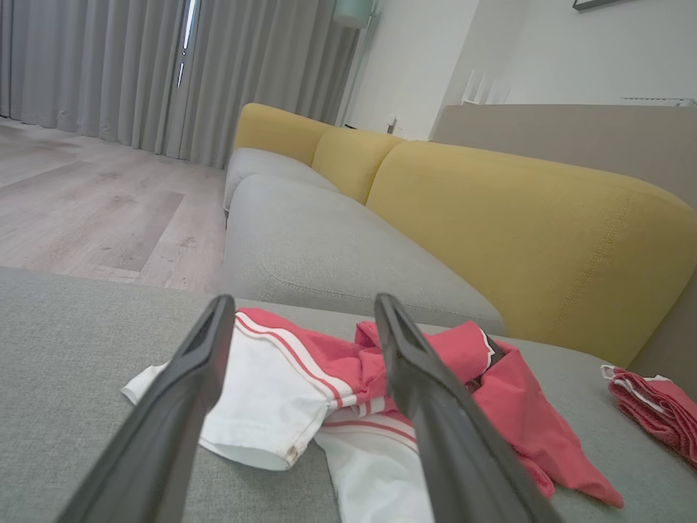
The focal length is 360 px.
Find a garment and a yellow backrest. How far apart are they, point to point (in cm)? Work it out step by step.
Garment: pixel (655, 402), depth: about 36.3 cm
Yellow backrest: pixel (571, 240), depth: about 69.5 cm
Offset in the image plane: about 26.2 cm
Depth offset = 69.5 - 36.3 = 33.2 cm
Straight-line distance = sqrt(offset in the image plane^2 + depth offset^2) = sqrt(26.2^2 + 33.2^2) = 42.3 cm
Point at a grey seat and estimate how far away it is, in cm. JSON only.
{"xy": [316, 255], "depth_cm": 68.9}
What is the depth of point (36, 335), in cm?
25.9
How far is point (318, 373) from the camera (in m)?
0.261
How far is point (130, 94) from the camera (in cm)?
307.5
